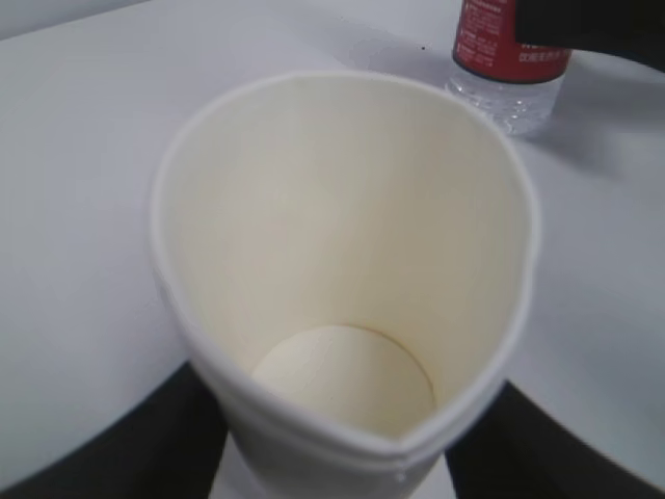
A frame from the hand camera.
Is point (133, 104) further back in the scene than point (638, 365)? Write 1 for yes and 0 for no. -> 1
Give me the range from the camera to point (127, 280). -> 21.4 cm
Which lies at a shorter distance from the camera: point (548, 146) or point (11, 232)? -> point (11, 232)
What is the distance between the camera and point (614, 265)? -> 25.3 cm
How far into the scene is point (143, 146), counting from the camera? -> 28.5 cm
